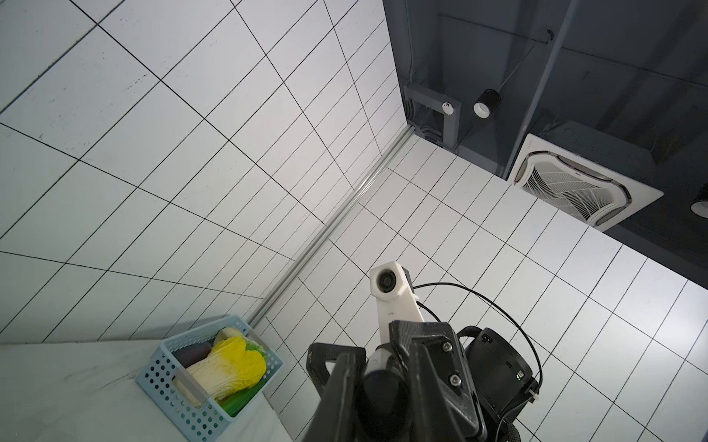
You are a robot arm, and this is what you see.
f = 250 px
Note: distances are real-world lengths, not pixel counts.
Prompt: Measure the point at (541, 396) to the point at (375, 138), straight line.
Response: Approx. 807 mm.

Prompt: Can you tell how far the point at (220, 157) is from the camera?
Response: Approx. 508 mm.

Prompt: Would you say the point at (160, 168) lies more than 900 mm from where the camera is? Write 1 for yes and 0 for no.
Response: 0

